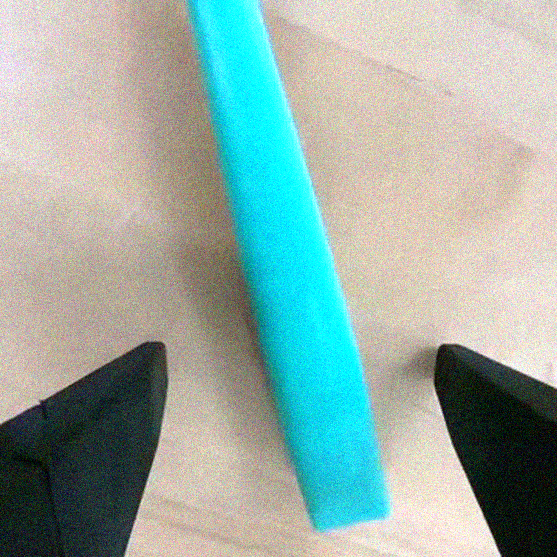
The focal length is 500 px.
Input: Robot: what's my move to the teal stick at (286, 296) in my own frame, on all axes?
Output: left: 0.2 inches; up: 0.9 inches; back: 0.5 inches
